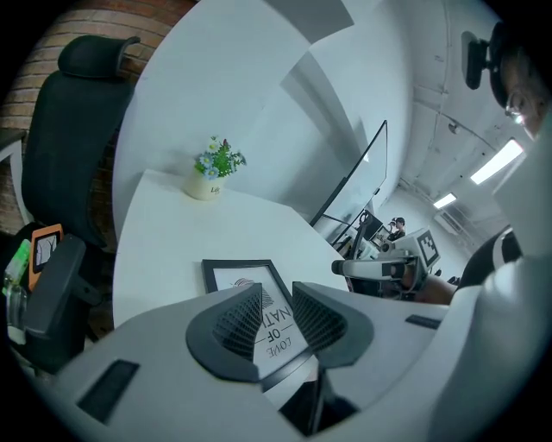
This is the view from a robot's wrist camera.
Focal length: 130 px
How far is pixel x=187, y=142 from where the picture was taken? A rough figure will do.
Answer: 0.33m
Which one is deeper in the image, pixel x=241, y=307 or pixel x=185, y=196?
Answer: pixel x=185, y=196
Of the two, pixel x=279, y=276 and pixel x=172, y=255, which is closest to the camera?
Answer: pixel x=172, y=255
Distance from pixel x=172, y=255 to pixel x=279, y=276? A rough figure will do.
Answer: 0.21m
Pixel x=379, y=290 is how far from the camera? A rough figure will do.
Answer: 0.17m
